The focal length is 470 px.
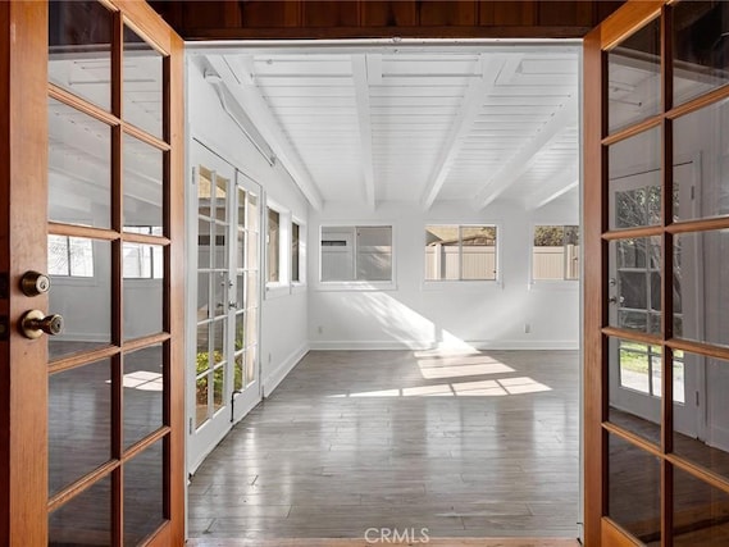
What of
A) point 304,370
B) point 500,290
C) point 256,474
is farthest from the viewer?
point 500,290

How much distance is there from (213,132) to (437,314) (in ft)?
16.7

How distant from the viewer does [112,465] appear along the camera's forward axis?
53.8 inches

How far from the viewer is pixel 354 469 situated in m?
2.75

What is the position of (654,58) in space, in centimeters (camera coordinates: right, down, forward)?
(89, -66, 142)

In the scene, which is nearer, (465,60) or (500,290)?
(465,60)

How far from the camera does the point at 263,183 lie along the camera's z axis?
4433 mm

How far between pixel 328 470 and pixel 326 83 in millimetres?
2318

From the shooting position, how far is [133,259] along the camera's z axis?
151 centimetres

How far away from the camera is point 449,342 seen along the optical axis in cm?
738

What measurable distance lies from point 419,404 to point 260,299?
1.72 m

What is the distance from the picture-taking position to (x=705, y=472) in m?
1.24

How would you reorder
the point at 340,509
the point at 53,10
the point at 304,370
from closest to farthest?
1. the point at 53,10
2. the point at 340,509
3. the point at 304,370

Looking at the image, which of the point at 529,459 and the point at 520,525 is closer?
the point at 520,525

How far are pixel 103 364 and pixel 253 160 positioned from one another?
2.98m

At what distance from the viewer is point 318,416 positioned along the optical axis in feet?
12.6

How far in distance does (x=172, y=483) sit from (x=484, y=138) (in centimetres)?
350

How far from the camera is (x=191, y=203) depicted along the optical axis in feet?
8.71

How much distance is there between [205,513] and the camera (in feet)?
7.49

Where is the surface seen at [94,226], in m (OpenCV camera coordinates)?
(-0.75, -0.13, 1.34)

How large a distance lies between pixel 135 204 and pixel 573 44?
5.55ft

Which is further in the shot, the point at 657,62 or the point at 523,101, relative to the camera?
the point at 523,101

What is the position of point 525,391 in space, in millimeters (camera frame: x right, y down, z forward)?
(1590, 1160, 4584)
